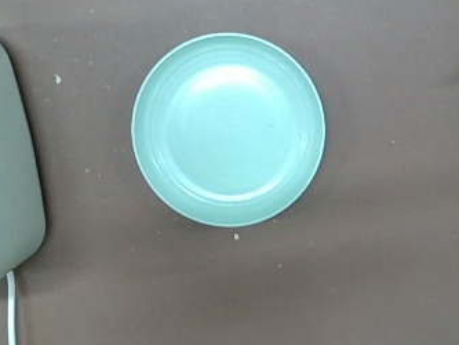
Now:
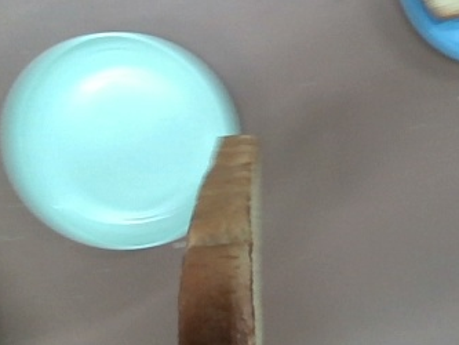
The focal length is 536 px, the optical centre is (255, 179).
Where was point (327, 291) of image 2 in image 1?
[342, 328]
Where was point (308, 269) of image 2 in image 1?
[333, 301]
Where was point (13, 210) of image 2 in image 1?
[110, 151]
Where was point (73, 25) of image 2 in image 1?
[227, 23]
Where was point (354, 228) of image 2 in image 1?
[387, 280]
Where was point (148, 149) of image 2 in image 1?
[243, 144]
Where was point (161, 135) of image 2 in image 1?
[259, 137]
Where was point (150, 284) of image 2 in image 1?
[194, 261]
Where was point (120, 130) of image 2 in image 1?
[228, 119]
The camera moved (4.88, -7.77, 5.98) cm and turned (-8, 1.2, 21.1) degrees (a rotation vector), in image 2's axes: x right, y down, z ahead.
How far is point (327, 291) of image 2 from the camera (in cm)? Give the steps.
Same point in image 1: (342, 328)
Lens distortion: small
Without the rotation = (342, 328) rotated by (8, -1.2, -21.1) degrees = (362, 213)
Parallax in y = 213 - 291 = -78 px
Pixels from centre = 213 - 179 = 34 px
Depth = (focal length * move down - pixels from centre * move ahead) / parallax = (536 * (-7.77) - 34 * 5.98) / (-78) = (-4164.72 - 203.32) / (-78) = -4368.04 / (-78) = 56.0 cm
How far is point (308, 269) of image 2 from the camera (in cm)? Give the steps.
Same point in image 1: (333, 301)
Lens distortion: small
Without the rotation = (333, 301) rotated by (8, -1.2, -21.1) degrees = (345, 192)
Parallax in y = 192 - 269 = -77 px
Pixels from centre = 192 - 179 = 13 px
Depth = (focal length * move down - pixels from centre * move ahead) / parallax = (536 * (-7.77) - 13 * 5.98) / (-77) = (-4164.72 - 77.74) / (-77) = -4242.46 / (-77) = 55.1 cm
